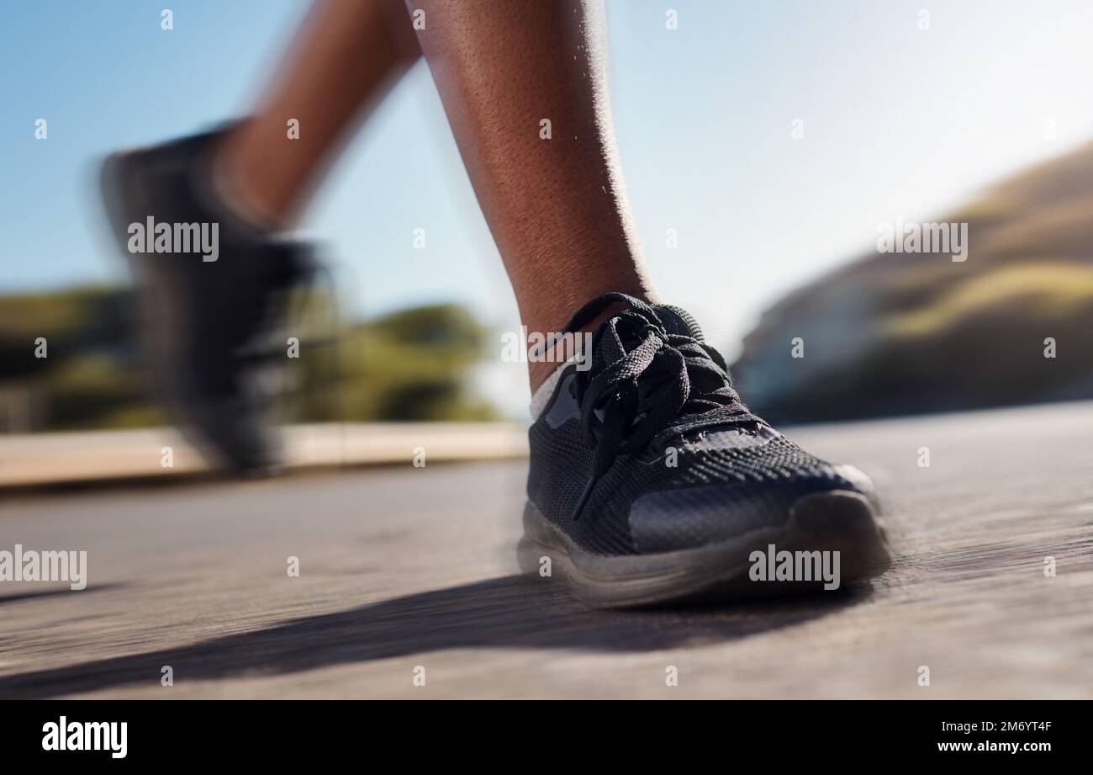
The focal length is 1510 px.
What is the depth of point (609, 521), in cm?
82.0
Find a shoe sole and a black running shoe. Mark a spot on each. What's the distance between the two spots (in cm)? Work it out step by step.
Shoe sole: at (710, 560), depth ≈ 75.8 cm
Black running shoe: at (678, 477), depth ≈ 80.3 cm
Gap in the image plane ≈ 4.0 cm
Depth gap = 80.3 - 75.8 = 4.5 cm
Straight-line distance = √(gap in the image plane² + depth gap²) = √(4.0² + 4.5²) = 6.0 cm
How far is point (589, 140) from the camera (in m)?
0.886
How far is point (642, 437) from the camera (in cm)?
83.7
